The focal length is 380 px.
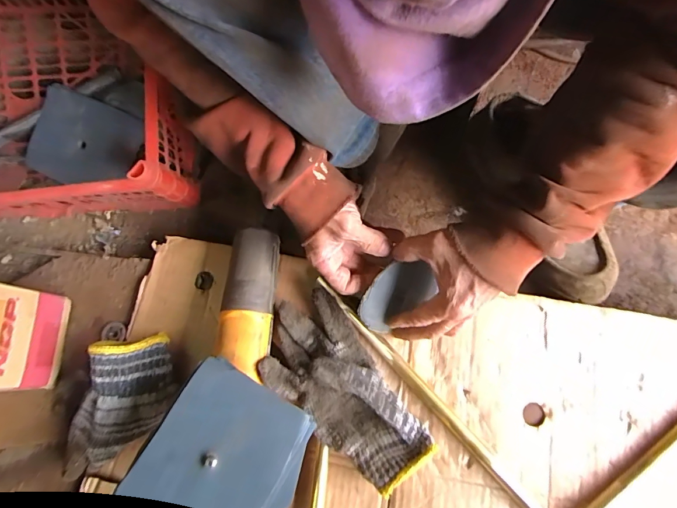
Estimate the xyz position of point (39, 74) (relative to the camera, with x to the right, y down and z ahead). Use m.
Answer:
(-0.426, -0.257, 0.548)

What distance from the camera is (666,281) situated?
0.506 metres

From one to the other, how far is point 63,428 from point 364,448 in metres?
0.341

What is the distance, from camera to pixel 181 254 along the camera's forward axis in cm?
49.1

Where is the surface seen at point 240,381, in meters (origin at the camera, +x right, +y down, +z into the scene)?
(-0.093, 0.121, 0.366)

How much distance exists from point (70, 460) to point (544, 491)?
494mm

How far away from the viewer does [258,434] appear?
35.0cm

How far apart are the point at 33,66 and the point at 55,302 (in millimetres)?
348

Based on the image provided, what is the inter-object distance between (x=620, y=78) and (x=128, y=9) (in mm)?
357

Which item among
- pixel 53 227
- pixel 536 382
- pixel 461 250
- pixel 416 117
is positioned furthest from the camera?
pixel 53 227

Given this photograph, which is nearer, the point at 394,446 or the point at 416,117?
the point at 416,117

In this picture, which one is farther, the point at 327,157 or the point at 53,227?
the point at 53,227

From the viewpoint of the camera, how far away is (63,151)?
0.523 metres

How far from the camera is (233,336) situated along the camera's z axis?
0.406 meters

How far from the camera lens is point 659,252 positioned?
1.709 feet

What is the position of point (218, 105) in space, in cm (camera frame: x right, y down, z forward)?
(-10.5, -13.1, 33.5)

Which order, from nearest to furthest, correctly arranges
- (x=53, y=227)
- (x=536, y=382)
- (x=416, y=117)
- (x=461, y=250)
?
(x=416, y=117) → (x=461, y=250) → (x=536, y=382) → (x=53, y=227)

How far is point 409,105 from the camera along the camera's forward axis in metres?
0.222

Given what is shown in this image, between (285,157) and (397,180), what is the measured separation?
0.832 feet

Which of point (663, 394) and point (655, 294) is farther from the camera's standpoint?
point (655, 294)

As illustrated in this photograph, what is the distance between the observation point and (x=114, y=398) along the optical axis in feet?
1.336

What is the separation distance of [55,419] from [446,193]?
566 mm

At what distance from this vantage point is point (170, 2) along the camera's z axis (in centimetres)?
18.8
